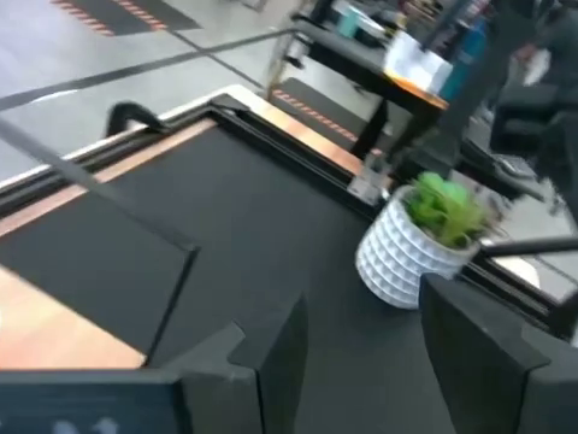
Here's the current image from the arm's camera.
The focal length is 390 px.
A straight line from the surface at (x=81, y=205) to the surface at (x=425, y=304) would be 0.45 m long.
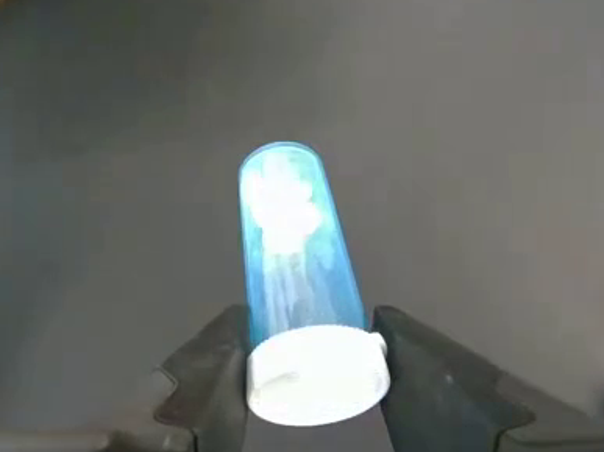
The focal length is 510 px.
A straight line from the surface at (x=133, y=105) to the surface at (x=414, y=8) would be 0.12 m long.
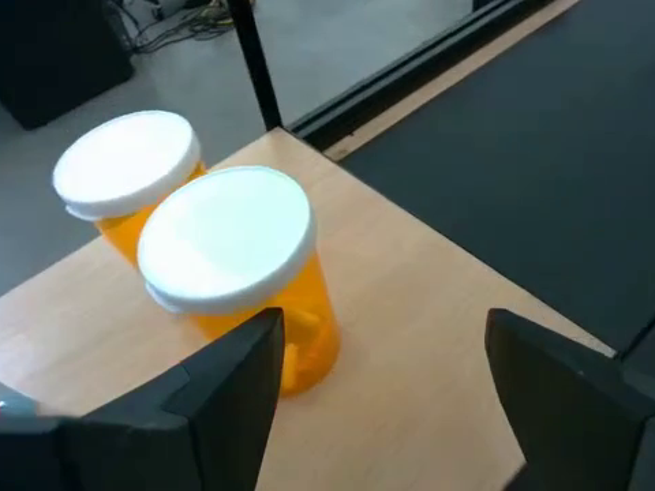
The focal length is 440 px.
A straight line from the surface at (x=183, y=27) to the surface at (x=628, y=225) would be 2.82 m long.
